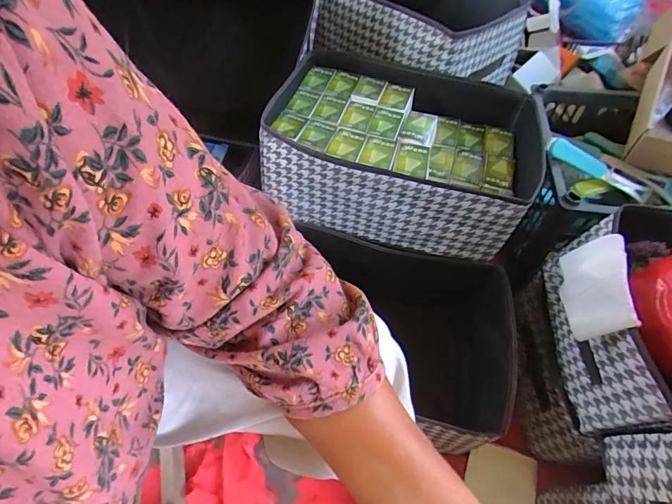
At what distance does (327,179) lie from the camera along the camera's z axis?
0.607m

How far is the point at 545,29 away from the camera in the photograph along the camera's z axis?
1086 millimetres

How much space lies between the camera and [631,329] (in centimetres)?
46.2

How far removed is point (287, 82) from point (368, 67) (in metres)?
0.160

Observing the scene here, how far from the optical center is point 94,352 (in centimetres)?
20.4

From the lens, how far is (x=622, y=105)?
2.804 ft

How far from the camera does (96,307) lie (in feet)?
0.587

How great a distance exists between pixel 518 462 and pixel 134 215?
737 mm

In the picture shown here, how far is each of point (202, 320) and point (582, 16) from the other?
183.8cm

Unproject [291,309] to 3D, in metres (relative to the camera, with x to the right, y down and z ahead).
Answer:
(-0.028, 0.036, 0.250)

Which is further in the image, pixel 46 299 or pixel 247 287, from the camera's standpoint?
pixel 247 287

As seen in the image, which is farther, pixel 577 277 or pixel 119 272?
pixel 577 277

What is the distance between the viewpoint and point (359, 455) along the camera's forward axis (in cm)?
24.0

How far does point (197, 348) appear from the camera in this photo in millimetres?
265

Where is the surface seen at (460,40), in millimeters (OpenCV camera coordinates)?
(219, -373, 706)

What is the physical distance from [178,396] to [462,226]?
47.1 cm

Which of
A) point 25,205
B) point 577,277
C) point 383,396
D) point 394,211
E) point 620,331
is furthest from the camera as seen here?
point 394,211

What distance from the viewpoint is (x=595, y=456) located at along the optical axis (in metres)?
0.563

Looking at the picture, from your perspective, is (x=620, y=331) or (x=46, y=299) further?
(x=620, y=331)

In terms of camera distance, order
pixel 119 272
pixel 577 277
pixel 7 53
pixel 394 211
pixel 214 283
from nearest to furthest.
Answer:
pixel 7 53
pixel 119 272
pixel 214 283
pixel 577 277
pixel 394 211

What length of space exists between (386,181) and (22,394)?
0.489 m

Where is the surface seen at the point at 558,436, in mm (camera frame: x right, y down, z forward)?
(348, 288, 627)

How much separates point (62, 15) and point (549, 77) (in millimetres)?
1143
